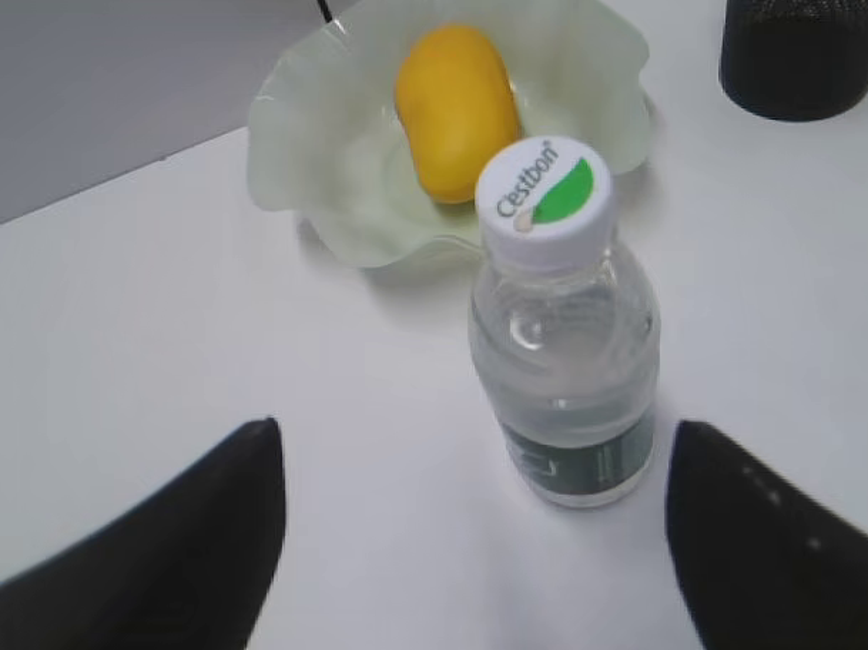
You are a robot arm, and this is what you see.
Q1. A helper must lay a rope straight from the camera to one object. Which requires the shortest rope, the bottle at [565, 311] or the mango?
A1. the bottle

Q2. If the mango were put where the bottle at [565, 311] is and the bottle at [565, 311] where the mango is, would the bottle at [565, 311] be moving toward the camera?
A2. no

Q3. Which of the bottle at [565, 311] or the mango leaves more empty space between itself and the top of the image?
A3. the bottle

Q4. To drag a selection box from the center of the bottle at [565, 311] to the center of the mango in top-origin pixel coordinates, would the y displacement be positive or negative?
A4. negative

